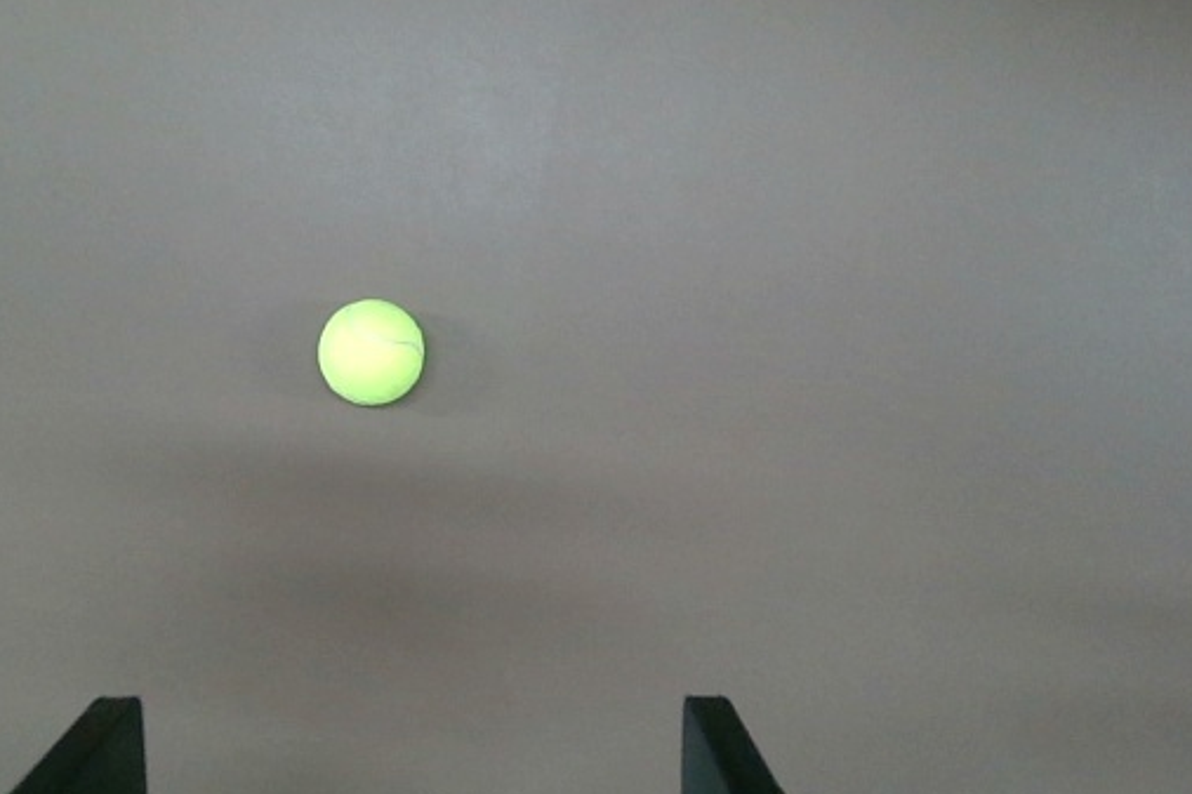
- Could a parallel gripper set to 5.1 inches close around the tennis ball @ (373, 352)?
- Yep
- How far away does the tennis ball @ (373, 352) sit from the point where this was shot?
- 55.4 centimeters
